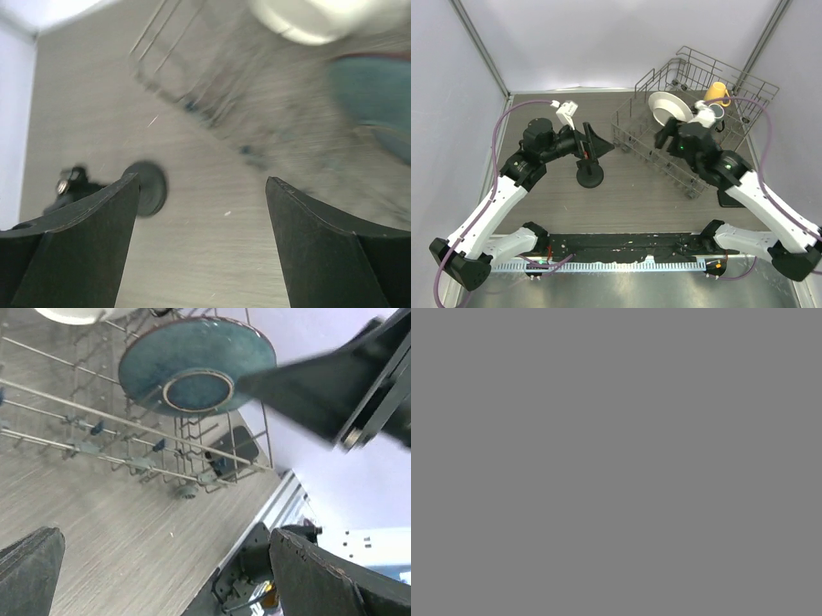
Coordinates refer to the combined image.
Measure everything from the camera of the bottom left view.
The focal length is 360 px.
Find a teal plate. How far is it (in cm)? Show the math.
Location: (196, 365)
Opposite edges: (117, 371), (276, 361)
Size in pixels = √((276 - 117)² + (371 - 361)²) = 159 px
Actual size ≈ 20.2 cm
Distance = focal length × actual size / size in pixels = 360 × 20.2 / 159 = 45.7 cm
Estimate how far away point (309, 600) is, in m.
0.108
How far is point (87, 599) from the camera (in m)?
0.443
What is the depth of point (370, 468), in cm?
75.4
